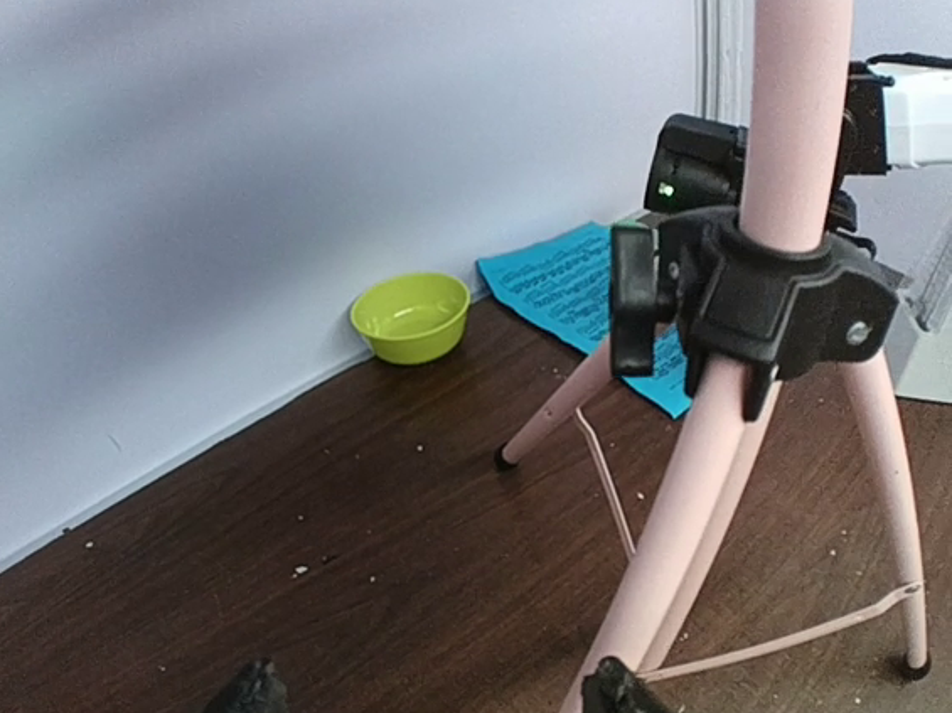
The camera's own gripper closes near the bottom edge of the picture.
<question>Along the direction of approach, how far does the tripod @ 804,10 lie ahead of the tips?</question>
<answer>3 centimetres.</answer>
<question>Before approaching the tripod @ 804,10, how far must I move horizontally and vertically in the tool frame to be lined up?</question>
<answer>Right: 6 centimetres, up: 12 centimetres.</answer>
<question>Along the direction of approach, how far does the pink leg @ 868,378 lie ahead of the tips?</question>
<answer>5 centimetres.</answer>
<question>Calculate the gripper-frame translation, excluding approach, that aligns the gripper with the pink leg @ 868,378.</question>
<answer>Right: 11 centimetres, up: 4 centimetres.</answer>
